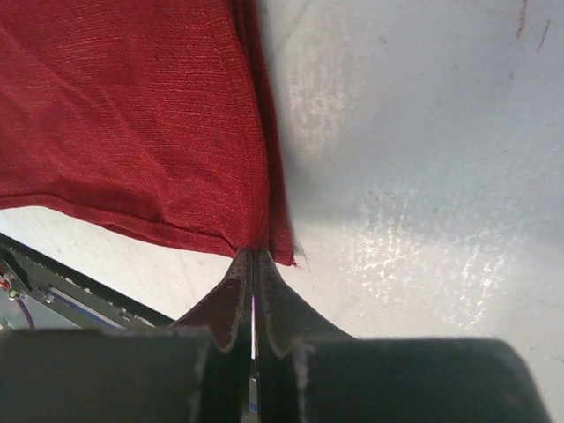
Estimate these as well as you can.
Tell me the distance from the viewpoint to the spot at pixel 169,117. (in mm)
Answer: 146 mm.
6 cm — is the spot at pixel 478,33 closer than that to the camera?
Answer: No.
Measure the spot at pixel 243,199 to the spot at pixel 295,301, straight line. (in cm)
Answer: 6.9 cm.
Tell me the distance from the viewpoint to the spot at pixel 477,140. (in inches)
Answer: 4.0 in.
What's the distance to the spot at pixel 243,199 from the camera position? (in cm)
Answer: 15.3 cm.
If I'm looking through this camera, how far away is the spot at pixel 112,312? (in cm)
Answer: 36.1 cm.
